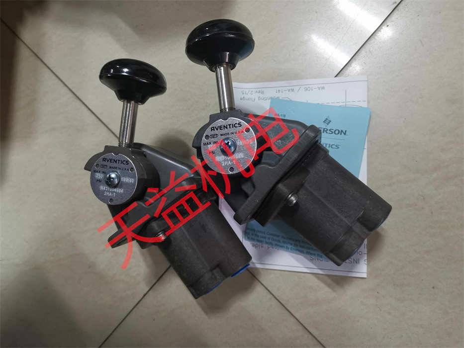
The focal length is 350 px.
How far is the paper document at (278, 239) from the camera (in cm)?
38.7
